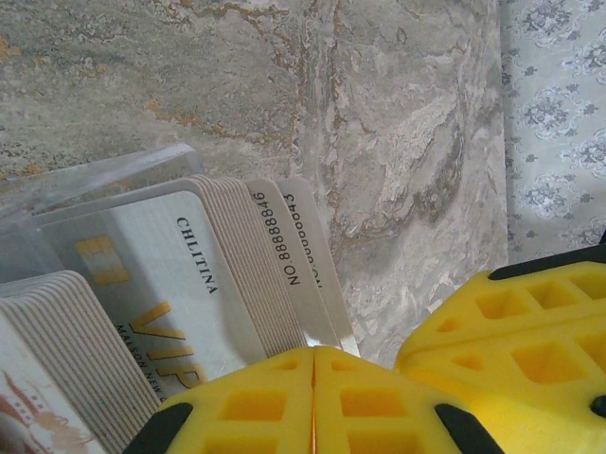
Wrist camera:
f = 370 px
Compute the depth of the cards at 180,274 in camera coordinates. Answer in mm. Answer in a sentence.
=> The cards at 180,274 is at a depth of 78 millimetres.
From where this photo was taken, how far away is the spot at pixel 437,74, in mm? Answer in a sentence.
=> Relative to the camera, the spot at pixel 437,74 sits at a depth of 310 millimetres.
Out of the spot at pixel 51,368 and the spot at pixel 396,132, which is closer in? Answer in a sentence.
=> Looking at the spot at pixel 51,368 and the spot at pixel 396,132, what sits nearer the lens is the spot at pixel 51,368.
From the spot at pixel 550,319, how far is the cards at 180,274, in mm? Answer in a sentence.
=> Measured point to point, the spot at pixel 550,319 and the cards at 180,274 are 83 millimetres apart.
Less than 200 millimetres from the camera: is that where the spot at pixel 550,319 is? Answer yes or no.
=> Yes
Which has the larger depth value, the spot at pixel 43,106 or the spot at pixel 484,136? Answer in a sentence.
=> Between the spot at pixel 43,106 and the spot at pixel 484,136, the greater distance from the camera belongs to the spot at pixel 484,136.
